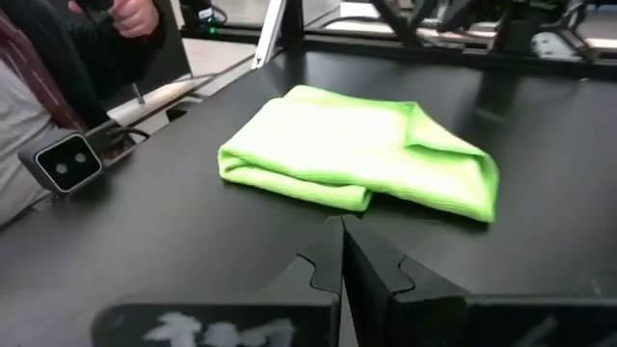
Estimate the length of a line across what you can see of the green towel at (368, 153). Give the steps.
Physical span ~ 24.0 cm
Edge pixels: (237, 134), (497, 173)
Span in pixels = sqrt((497 - 237)**2 + (173 - 134)**2) = 263 px
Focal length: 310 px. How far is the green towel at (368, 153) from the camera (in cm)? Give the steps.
Depth = focal length * physical span / span in pixels = 310 * 24.0 / 263 = 28.3 cm
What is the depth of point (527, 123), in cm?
33.5
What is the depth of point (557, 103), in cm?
36.3
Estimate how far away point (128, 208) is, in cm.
26.9
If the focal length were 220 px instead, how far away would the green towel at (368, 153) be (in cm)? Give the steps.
Depth = focal length * physical span / span in pixels = 220 * 24.0 / 263 = 20.1 cm
